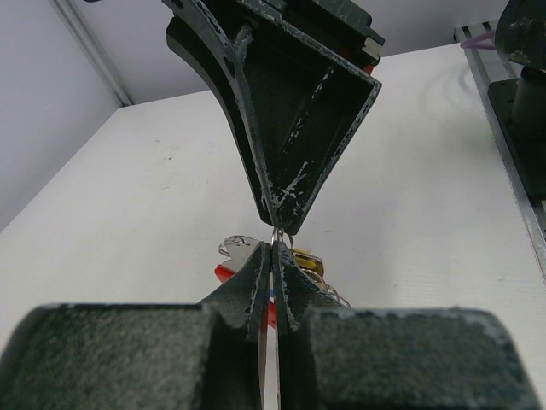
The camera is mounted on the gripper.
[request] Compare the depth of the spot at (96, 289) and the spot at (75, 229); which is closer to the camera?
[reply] spot at (96, 289)
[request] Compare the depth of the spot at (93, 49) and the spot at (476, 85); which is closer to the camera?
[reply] spot at (476, 85)
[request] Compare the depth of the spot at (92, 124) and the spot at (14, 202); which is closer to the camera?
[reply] spot at (14, 202)
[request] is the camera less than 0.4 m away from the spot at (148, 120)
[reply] no
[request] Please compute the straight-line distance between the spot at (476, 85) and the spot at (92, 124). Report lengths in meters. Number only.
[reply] 0.723
